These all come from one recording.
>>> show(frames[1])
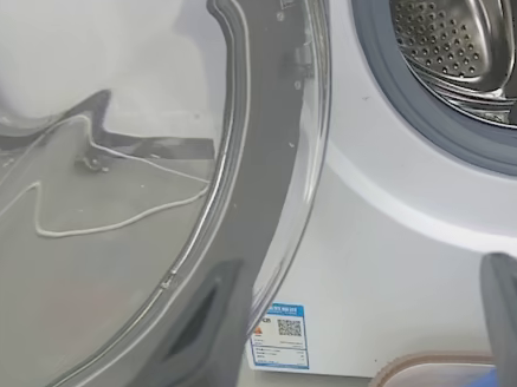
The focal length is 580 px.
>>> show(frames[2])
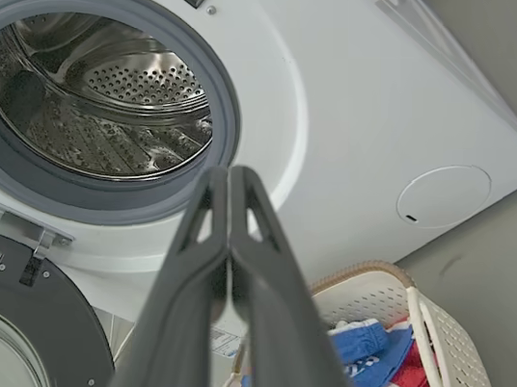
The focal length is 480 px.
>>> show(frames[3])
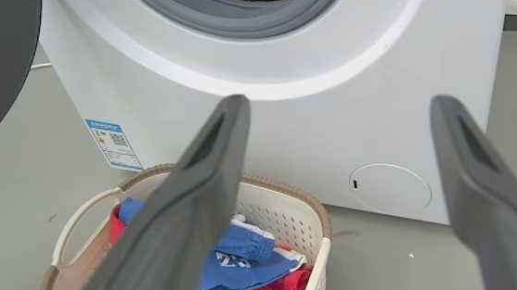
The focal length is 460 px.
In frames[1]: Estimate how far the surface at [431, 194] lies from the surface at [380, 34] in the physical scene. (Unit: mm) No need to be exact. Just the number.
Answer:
157
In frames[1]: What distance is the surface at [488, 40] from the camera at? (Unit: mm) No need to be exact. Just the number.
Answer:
796
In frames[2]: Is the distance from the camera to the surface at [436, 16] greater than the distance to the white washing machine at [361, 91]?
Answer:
Yes
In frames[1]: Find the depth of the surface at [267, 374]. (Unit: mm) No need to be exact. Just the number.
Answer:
737
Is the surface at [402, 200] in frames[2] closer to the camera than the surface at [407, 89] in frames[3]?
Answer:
No
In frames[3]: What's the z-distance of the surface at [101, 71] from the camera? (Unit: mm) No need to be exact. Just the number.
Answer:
666
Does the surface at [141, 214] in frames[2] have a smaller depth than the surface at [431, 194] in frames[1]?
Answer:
No
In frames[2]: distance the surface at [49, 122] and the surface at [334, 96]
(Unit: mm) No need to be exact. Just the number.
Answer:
570
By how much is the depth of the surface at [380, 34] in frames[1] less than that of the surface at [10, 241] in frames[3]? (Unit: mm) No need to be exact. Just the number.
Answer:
343
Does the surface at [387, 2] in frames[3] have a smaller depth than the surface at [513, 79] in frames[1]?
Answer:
Yes
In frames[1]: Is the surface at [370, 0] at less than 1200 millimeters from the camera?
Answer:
Yes
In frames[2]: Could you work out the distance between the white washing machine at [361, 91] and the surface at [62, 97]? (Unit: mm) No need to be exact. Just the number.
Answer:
634
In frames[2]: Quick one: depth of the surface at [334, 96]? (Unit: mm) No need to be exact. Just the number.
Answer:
483
